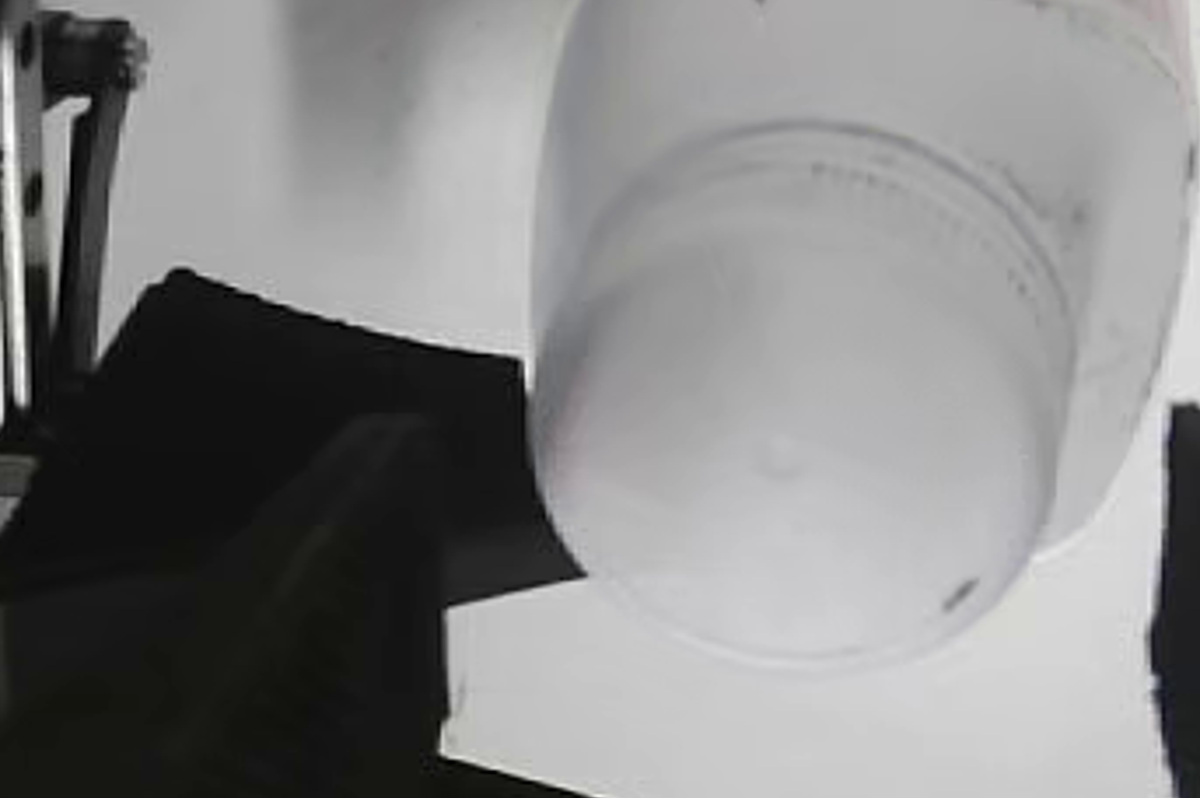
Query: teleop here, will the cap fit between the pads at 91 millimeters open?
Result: Yes
